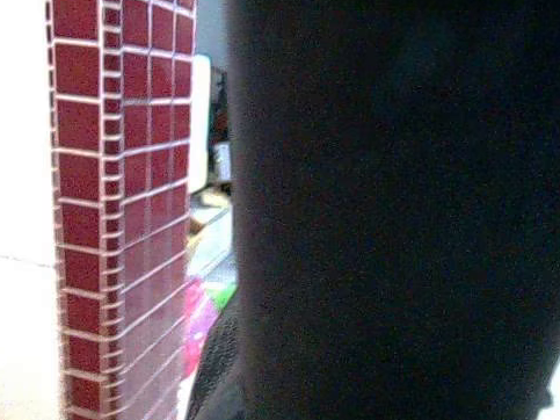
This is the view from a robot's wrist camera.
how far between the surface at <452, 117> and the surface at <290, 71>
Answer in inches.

They're about 0.9 inches apart.

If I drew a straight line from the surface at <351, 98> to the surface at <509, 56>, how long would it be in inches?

roughly 0.8 inches

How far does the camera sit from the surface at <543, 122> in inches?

It's roughly 2.3 inches from the lens.

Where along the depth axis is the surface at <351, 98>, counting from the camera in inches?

It's about 2.4 inches away.

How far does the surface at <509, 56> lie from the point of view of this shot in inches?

It's about 2.2 inches away.

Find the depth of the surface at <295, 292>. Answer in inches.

2.8 inches.

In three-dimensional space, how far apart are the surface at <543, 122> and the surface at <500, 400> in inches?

~1.7 inches

